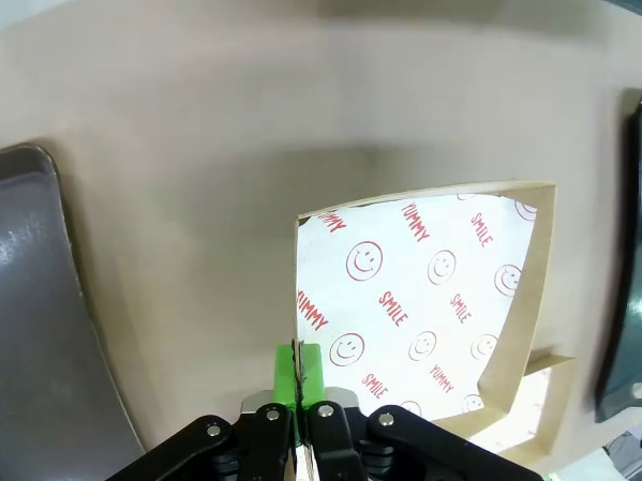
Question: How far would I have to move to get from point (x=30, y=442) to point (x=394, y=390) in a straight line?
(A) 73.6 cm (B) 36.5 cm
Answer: B

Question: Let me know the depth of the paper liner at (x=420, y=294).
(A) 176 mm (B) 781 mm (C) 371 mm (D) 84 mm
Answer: A

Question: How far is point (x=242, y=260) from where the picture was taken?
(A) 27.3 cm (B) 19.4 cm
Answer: A

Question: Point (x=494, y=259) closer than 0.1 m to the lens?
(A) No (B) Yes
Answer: A

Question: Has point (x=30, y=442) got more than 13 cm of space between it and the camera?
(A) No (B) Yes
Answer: B

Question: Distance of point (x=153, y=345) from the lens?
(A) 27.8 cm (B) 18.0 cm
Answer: A

